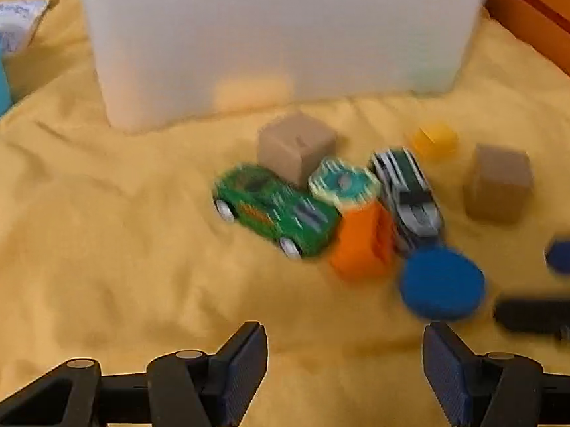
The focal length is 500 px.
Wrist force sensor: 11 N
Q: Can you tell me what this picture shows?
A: Two open gripper fingers face a cluster of small toys, including a green car, a dark car with pale markings, blocks and a blue round piece, on a yellow cloth with a pale translucent bin behind them.
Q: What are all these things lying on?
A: They are lying on a wrinkled yellow cloth.
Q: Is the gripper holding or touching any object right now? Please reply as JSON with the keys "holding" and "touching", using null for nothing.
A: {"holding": null, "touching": null}
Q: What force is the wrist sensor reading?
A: The wrist force sensor reads 11 N.
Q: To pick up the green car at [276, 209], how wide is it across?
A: approximately 0.028 m
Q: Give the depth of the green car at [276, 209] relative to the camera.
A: approximately 0.226 m
